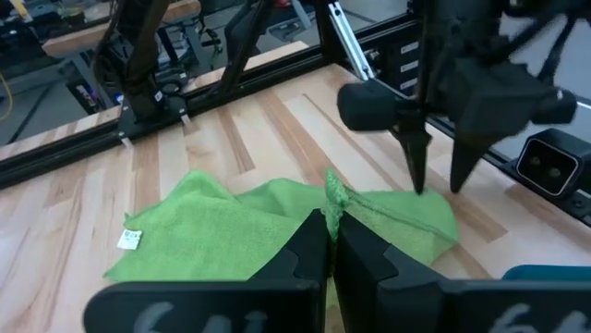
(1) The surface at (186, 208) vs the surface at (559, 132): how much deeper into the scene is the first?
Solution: 81mm.
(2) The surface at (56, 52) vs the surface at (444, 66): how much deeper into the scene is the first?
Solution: 1184mm.
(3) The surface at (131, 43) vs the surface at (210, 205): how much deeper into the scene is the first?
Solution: 94mm.
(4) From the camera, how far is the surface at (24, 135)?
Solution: 2582mm.
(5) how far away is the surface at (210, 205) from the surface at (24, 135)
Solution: 3223mm.
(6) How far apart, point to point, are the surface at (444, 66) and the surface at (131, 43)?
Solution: 423mm.
